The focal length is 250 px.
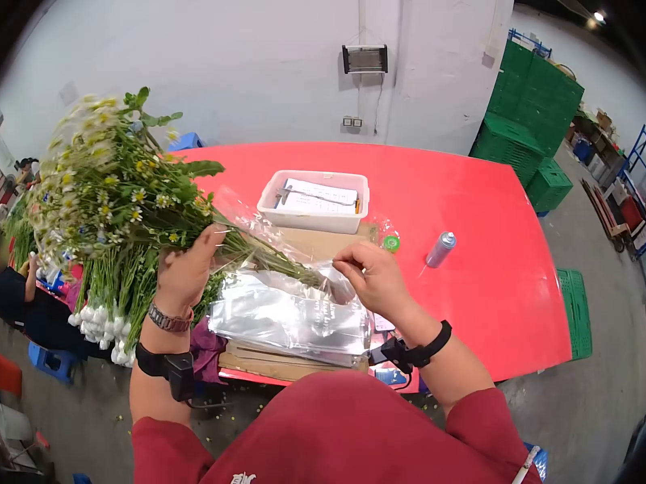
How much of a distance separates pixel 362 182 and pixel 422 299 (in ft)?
1.72

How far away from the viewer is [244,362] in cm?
70.5

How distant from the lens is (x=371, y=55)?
1536mm

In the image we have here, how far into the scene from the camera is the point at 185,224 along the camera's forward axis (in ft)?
0.79

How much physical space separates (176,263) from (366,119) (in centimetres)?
227.1

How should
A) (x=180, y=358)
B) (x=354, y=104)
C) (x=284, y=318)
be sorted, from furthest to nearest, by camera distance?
(x=354, y=104) → (x=284, y=318) → (x=180, y=358)

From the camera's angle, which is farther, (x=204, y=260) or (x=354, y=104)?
(x=354, y=104)

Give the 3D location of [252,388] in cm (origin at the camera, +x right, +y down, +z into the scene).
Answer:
(-43.5, 92.2, 132.5)

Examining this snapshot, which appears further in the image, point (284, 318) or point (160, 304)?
point (284, 318)

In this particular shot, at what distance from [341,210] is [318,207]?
0.09 m

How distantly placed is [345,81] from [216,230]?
2.06 metres

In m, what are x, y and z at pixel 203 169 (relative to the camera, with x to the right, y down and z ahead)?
(-0.130, -0.081, 0.243)

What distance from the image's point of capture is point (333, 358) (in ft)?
2.16

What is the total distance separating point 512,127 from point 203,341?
2.78 m

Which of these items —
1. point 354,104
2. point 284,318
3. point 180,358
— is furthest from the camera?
point 354,104

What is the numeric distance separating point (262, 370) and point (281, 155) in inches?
65.27

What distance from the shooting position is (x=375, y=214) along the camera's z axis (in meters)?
1.02

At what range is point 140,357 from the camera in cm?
22.7

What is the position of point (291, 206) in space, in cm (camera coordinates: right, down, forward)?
(-12.1, -14.1, 96.6)

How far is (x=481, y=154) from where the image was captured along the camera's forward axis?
1862mm

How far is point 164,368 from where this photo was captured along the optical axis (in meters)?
0.23

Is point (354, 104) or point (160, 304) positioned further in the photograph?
point (354, 104)

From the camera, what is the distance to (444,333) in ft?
1.08
